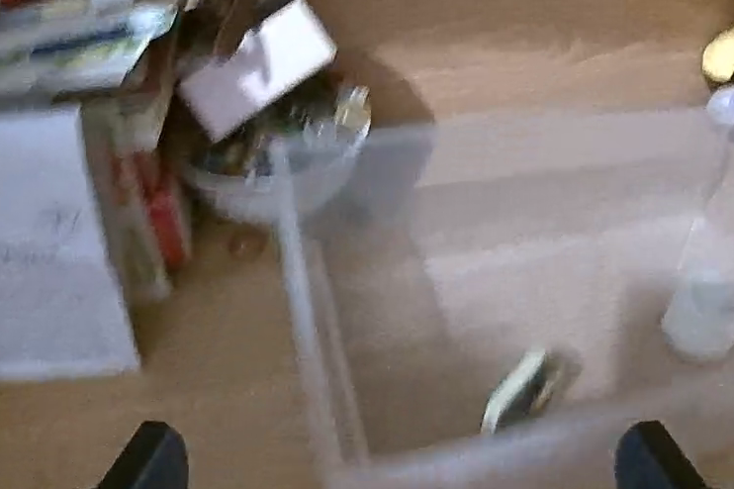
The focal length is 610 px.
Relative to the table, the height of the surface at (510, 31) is 70 millimeters.
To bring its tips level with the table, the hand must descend 100 millimeters.
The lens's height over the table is 215 millimeters.
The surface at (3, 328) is 32 millimeters above the table.
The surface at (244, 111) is 77 millimeters above the table.
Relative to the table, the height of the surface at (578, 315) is 0 millimeters.
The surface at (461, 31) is 73 millimeters above the table.
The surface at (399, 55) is 59 millimeters above the table.
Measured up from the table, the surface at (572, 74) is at 35 millimeters.
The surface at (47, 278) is 59 millimeters above the table.
